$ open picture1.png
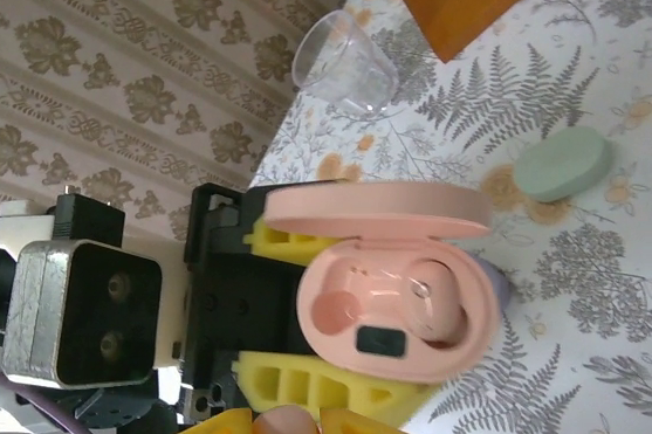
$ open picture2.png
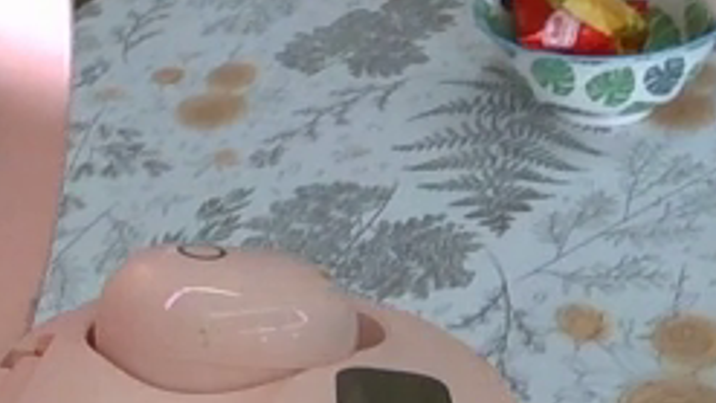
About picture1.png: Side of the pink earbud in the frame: right.
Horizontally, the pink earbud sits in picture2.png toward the left.
